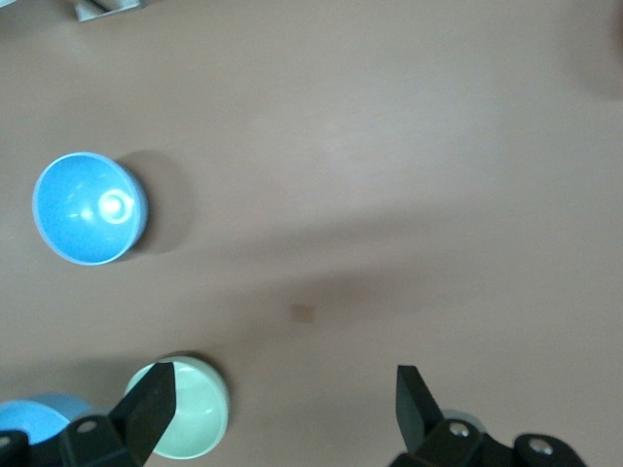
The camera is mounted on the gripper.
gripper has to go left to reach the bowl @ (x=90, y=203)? Yes.
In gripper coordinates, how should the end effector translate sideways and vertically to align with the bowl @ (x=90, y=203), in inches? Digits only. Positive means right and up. [-10.8, 2.5]
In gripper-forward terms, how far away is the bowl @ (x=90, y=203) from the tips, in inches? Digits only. 13.0
